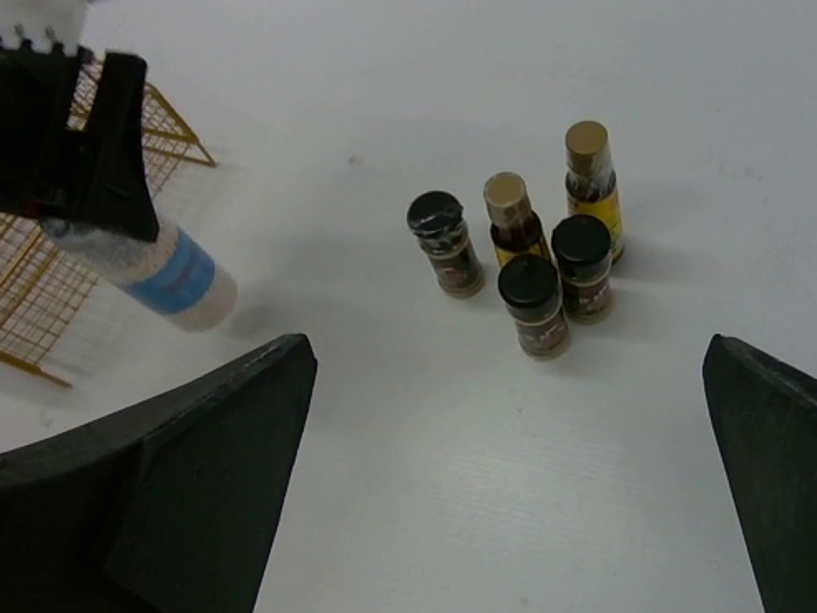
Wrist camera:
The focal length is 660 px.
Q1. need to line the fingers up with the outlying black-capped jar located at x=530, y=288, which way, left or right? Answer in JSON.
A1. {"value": "right"}

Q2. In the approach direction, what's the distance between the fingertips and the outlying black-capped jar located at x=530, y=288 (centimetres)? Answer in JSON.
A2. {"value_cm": 18.7}

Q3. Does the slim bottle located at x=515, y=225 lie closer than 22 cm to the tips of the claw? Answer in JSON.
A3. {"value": false}

